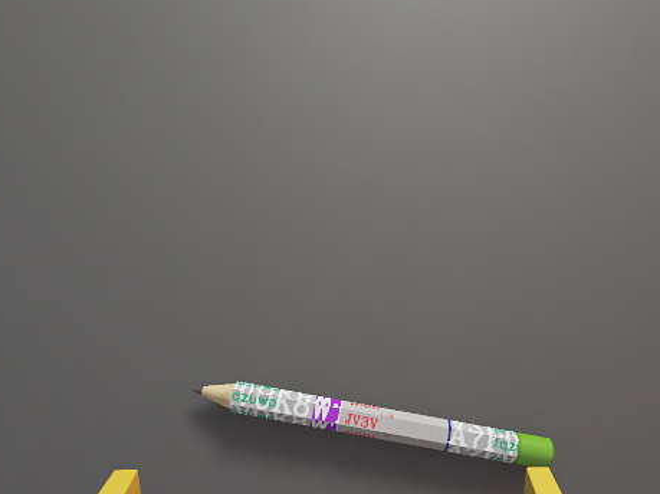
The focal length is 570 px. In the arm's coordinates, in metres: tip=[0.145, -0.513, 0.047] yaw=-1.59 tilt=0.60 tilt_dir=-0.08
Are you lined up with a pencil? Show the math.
Pencil: at (383, 424)
Going straight down, the gripper lands at: (339, 455)
Gap right in the picture ≈ 0.016 m
Gap up in the picture ≈ 0.011 m
Picture right, in the arm's axes = (cos(yaw), sin(yaw)) = (cos(-1.59), sin(-1.59)) = (-0.019, -1.000)
Picture up, in the arm's axes = (-sin(yaw), cos(yaw)) = (1.000, -0.019)
Move = gap right * picture right + gap up * picture up = 0.016 * (-0.019, -1.000) + 0.011 * (1.000, -0.019) = (0.011, -0.016) m
New position = tip + move = (0.145, -0.513) + (0.011, -0.016) = (0.156, -0.529) m
Length of the move = sqrt(0.011^2 + (-0.016)^2) = 0.019 m
Lined up (within 0.02 m)? 0.019 < 0.02, so yes
